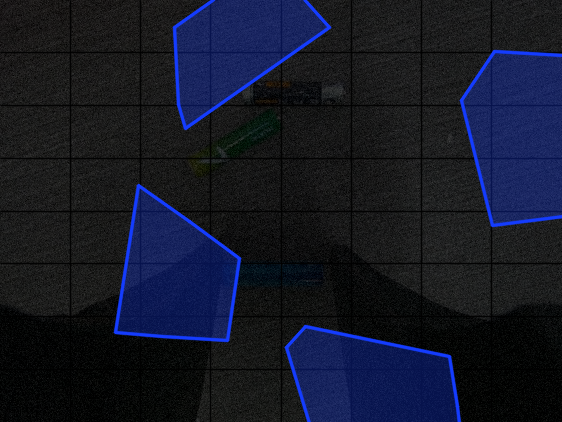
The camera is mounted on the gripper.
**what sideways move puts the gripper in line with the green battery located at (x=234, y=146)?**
left by 0.7 in

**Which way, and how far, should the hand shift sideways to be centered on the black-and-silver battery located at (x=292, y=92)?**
right by 0.3 in

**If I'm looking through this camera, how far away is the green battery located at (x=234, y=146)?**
5.7 in

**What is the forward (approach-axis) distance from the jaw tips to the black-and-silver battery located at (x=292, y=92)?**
1.8 in

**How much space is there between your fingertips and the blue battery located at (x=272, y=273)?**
0.4 in

